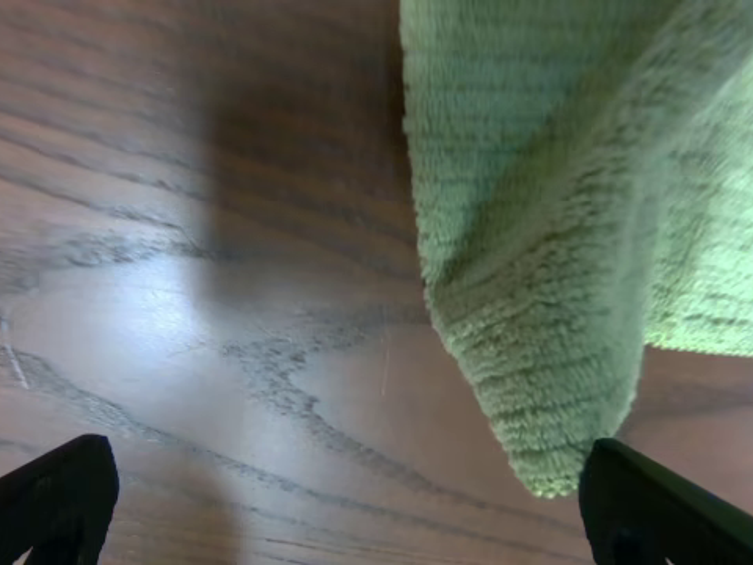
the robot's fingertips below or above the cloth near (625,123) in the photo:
below
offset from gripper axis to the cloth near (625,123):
right by 6.6 centimetres / up by 5.4 centimetres
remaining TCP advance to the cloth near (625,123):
5.2 centimetres
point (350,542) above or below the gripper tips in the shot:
below
